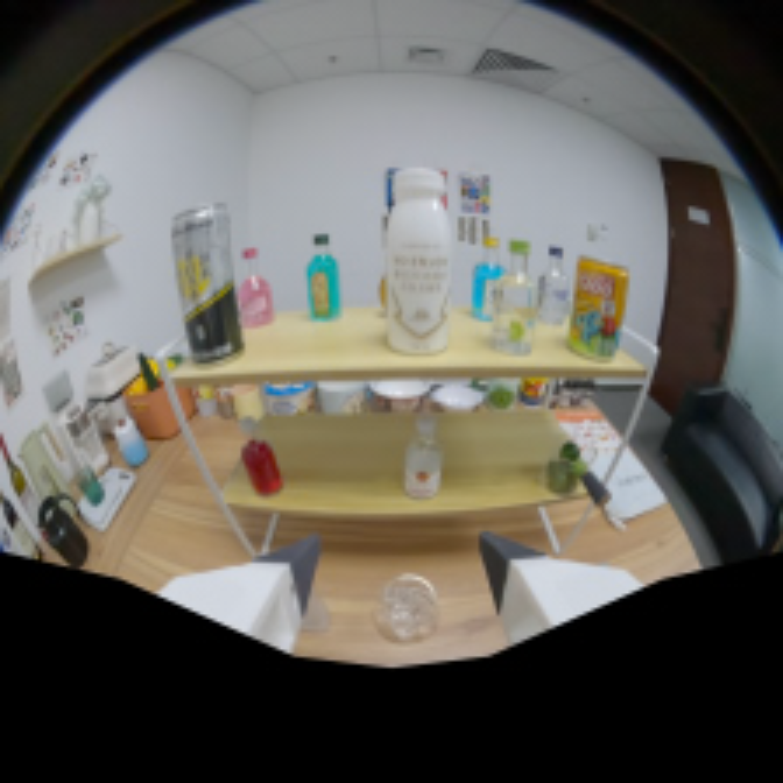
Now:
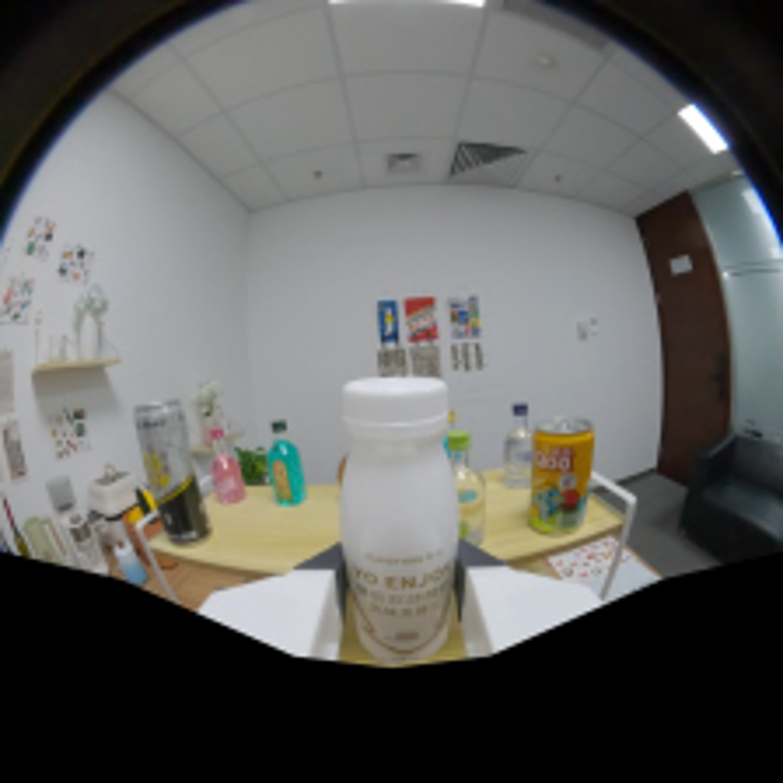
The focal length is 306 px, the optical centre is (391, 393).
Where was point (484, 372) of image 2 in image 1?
[489, 248]
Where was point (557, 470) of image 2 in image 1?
[600, 295]
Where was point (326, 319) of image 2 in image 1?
[331, 184]
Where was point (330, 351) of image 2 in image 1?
[333, 215]
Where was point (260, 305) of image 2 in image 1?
[262, 174]
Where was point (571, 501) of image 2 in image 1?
[610, 328]
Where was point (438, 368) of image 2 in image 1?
hidden
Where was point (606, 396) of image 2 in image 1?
hidden
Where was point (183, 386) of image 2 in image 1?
hidden
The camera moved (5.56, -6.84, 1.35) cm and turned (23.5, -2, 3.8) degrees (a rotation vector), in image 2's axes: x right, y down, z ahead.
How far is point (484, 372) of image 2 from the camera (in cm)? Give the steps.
Same point in image 1: (489, 248)
Lens distortion: too large to triangulate
Estimated depth ≈ 204.3 cm
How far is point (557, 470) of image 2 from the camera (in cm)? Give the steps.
Same point in image 1: (600, 295)
Lens distortion: too large to triangulate
Estimated depth ≈ 21.0 cm
